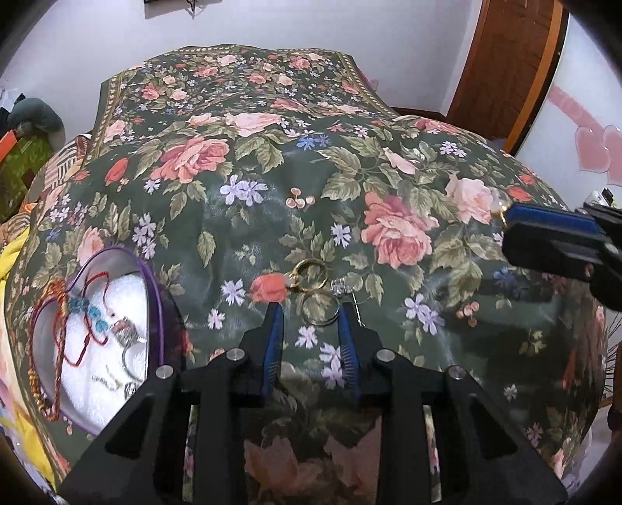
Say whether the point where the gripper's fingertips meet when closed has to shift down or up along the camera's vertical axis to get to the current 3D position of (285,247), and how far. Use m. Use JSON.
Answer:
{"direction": "up", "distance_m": 0.037}

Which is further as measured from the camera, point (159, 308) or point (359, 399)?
point (159, 308)

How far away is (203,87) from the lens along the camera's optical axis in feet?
1.358

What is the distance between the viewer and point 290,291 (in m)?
0.133

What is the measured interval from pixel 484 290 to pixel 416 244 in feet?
0.188

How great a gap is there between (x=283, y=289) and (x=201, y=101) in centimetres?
46.7

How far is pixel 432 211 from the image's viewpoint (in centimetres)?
15.8

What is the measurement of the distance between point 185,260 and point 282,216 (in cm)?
6.5

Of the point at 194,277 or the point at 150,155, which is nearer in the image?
the point at 194,277

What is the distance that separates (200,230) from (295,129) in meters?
0.121

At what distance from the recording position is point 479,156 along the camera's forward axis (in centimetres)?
16.4

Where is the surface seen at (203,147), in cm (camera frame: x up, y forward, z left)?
(8.0, 16.0, 8.4)

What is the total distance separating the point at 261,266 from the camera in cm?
13.7

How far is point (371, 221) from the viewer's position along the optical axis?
0.514 feet

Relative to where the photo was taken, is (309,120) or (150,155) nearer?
(150,155)

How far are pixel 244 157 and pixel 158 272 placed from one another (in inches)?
3.80

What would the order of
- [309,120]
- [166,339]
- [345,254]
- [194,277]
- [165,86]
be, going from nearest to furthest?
[166,339]
[194,277]
[345,254]
[309,120]
[165,86]

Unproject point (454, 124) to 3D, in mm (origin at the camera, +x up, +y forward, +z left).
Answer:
(1149, 1663, -1296)

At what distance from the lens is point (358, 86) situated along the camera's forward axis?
572 mm

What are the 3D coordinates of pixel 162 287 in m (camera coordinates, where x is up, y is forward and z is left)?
(-0.021, 0.114, 0.084)

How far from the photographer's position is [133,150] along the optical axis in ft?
0.520

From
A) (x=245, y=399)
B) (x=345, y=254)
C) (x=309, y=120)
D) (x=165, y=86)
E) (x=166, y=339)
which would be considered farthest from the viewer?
(x=165, y=86)

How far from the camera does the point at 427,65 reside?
1317 mm

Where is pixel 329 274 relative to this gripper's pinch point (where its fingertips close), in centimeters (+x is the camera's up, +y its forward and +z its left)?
(2.1, 1.0, -1.0)

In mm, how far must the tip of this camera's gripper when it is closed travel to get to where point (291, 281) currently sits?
21

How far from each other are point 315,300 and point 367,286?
33 mm

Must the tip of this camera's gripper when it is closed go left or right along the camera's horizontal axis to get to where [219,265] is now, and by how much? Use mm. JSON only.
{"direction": "left", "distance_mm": 53}
